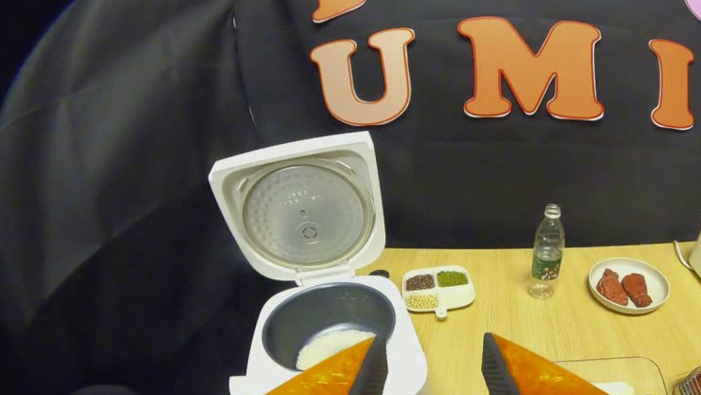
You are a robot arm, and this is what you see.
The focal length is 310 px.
Question: Compute the depth of the surface at (x=456, y=241) in camera coordinates. Use m.
Answer: around 0.866 meters

Question: What's the z-distance of the rice cooker at pixel (x=327, y=328) from the camera? Use m.
Answer: around 0.498 meters

Question: Quick one: the surface at (x=423, y=127) nearer the lens than the surface at (x=484, y=25)?
Answer: nope

Question: I need to know: is the surface at (x=506, y=312) over 0.3 meters from the camera?
Answer: yep

Question: distance camera the surface at (x=522, y=332)
Use m.
Answer: around 0.429 meters

Question: Which is the more distant of the surface at (x=530, y=35) and the surface at (x=380, y=297)?
Answer: the surface at (x=530, y=35)

Question: Estimate how far the rice cooker at pixel (x=327, y=328) lies from the surface at (x=506, y=312) in the physical scene. Use m.
Answer: around 0.352 meters

